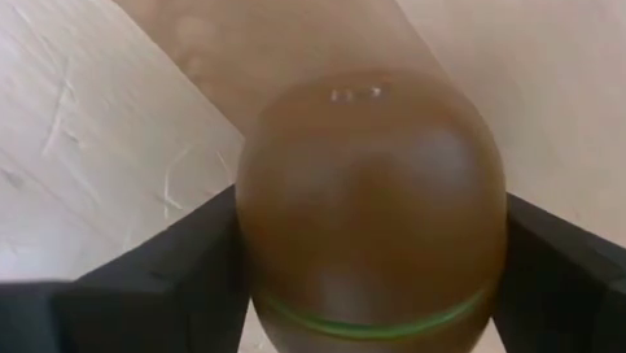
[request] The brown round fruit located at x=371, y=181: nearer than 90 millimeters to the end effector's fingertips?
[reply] yep
